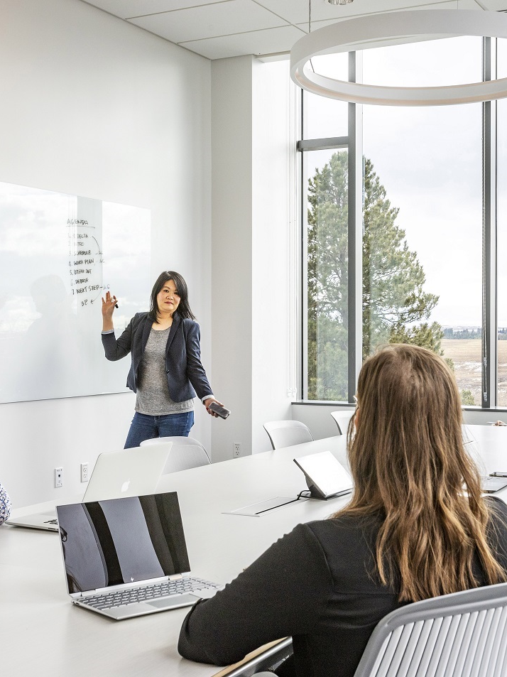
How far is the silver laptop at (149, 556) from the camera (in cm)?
182.3
